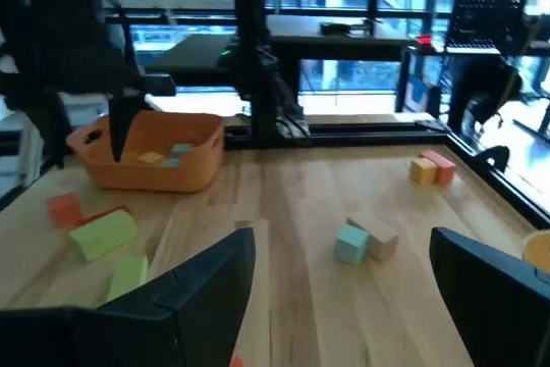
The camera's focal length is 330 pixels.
If the orange cube at [65, 212] were pulled directly toward the teal cube at [352, 238], would it move to the right or left in the image?
right
Of the teal cube at [352, 238] or the orange cube at [65, 212], which one would someone be wrong to call the one on the left in this photo?
the teal cube
